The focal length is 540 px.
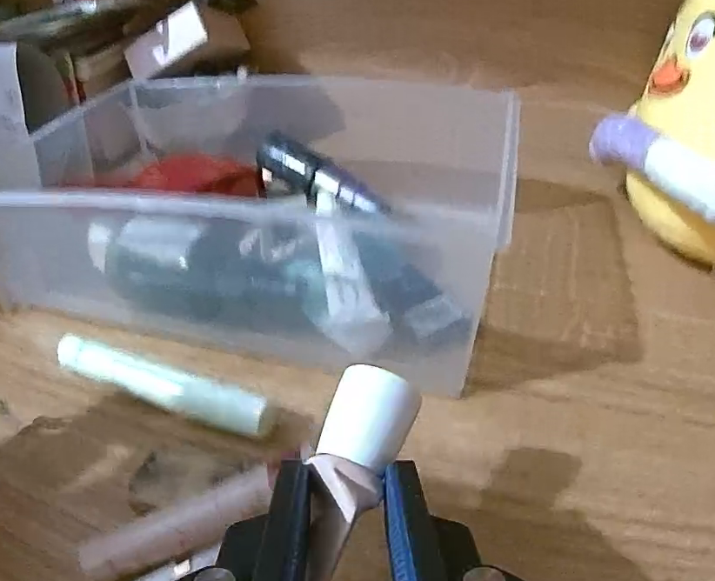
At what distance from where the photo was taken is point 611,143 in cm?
26.3

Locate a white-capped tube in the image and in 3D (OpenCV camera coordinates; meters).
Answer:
(365, 421), at (0.002, 0.030, 0.122)

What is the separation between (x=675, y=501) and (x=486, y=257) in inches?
4.51

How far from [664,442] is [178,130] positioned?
1.120 ft

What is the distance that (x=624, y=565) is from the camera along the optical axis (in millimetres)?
144

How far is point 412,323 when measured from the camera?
0.19 metres

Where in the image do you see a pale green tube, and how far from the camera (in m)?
(169,388), 0.195 m

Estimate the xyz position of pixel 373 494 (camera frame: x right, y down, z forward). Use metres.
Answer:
(0.004, 0.045, 0.114)

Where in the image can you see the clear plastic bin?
(493, 162)

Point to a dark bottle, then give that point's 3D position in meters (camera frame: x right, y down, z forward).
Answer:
(210,275), at (-0.057, -0.006, 0.203)

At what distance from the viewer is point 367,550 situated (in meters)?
0.16

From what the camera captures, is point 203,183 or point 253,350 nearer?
point 253,350

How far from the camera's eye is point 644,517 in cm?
15.8

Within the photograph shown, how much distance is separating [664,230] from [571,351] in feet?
0.35

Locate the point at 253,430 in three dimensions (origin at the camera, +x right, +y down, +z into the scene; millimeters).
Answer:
(-37, 49, 184)

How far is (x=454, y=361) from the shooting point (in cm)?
19.7

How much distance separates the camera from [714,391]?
202 millimetres

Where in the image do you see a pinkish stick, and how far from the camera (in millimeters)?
(177, 525), 142 millimeters

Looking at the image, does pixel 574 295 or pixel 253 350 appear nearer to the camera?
pixel 253 350

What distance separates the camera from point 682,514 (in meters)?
0.16

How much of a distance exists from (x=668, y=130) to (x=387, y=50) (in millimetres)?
229

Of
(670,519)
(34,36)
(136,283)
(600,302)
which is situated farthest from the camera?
(34,36)
